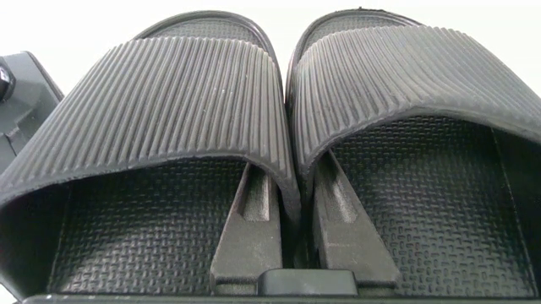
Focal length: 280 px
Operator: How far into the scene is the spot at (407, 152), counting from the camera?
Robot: 11.8 centimeters
